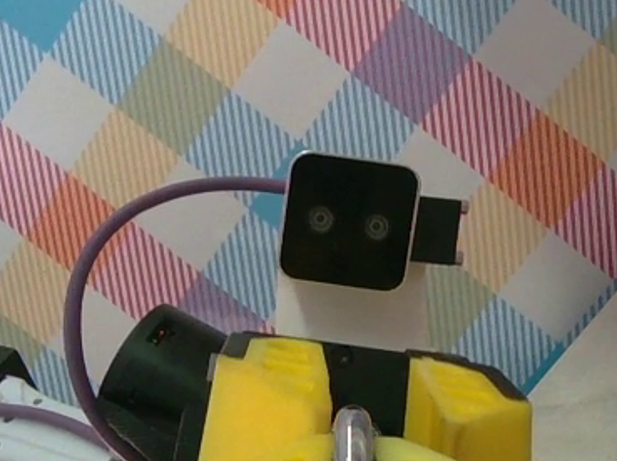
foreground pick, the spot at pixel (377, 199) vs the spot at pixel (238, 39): The spot at pixel (377, 199).
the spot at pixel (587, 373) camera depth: 57.1 cm.
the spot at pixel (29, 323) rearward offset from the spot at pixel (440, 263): 51.6 cm.
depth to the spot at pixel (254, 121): 67.8 cm.
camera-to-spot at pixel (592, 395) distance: 54.4 cm.
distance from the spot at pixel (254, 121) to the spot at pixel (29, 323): 33.4 cm.
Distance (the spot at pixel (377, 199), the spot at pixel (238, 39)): 50.6 cm.
